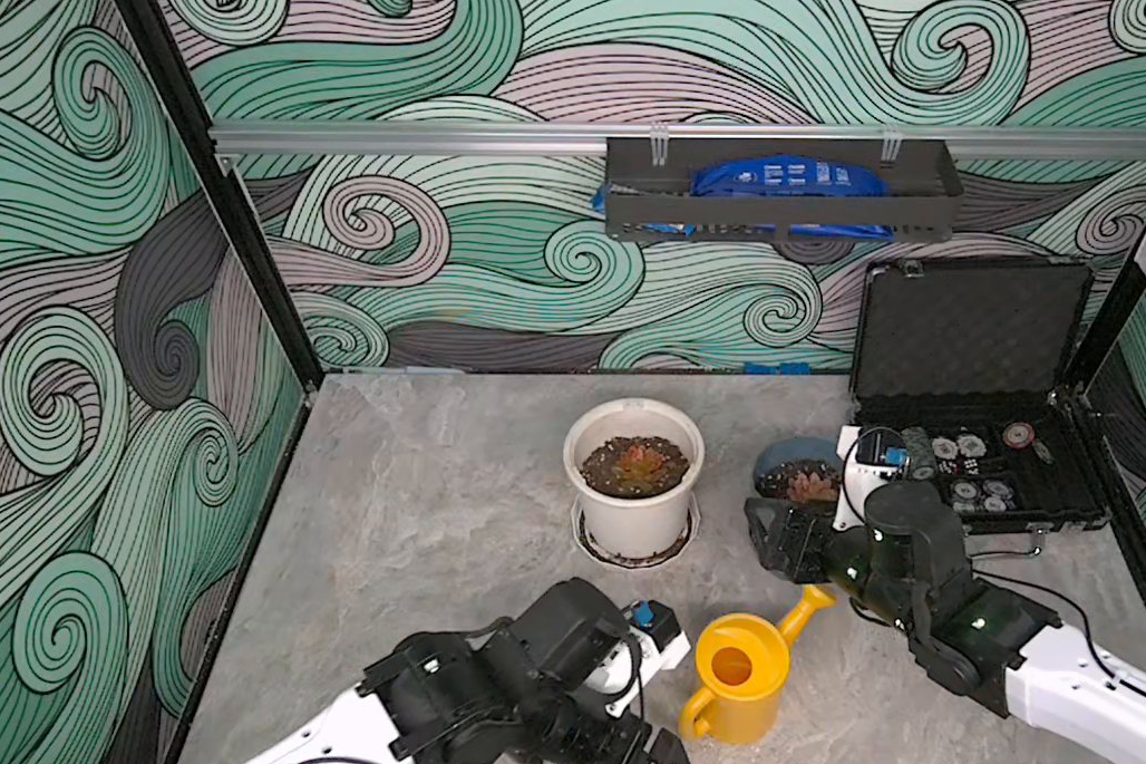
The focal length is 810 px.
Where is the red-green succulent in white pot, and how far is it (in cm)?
(625, 466), 97.9 cm
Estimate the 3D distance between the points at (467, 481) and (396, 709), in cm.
63.8
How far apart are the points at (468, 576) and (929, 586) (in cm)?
60.5
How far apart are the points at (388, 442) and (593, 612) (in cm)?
71.2
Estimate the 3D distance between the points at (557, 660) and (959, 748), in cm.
54.0
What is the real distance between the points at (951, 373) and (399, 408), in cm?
79.4
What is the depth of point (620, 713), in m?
0.624
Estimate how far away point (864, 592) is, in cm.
66.8
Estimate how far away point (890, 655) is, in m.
0.943
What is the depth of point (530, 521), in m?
1.068
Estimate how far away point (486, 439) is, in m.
1.154
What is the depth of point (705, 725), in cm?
86.3
